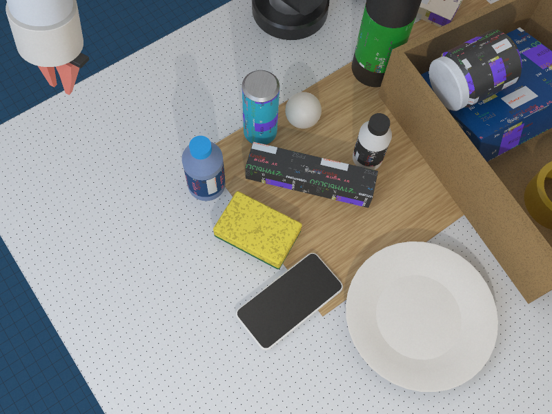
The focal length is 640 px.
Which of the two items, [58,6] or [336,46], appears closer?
[58,6]

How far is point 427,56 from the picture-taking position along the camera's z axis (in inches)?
38.81

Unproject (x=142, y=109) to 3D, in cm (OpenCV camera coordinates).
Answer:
(-21.5, -15.7, 102.4)

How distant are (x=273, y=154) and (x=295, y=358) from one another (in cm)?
29.9

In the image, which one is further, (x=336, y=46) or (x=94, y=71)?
(x=94, y=71)

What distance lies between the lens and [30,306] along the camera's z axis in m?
1.84

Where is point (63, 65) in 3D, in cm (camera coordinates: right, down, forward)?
(-22.8, -15.2, 68.3)

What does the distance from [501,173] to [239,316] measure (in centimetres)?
46.3

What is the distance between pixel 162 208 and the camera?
95.8 cm

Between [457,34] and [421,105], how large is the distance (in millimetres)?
141

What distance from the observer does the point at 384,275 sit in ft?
3.00

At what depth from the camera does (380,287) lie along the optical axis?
0.91 meters

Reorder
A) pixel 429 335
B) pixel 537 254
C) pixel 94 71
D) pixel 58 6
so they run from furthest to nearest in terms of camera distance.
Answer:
pixel 94 71, pixel 429 335, pixel 537 254, pixel 58 6

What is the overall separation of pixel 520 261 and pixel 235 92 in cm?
50.9

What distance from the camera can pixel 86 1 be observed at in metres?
2.28

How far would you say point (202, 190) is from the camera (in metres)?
0.93

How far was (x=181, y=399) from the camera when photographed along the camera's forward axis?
0.85 metres

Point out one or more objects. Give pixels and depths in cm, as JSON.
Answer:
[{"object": "sponge", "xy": [257, 230], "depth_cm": 91.6}, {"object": "bottle", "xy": [372, 142], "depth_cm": 91.5}, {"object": "phone", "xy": [288, 301], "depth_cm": 89.6}]
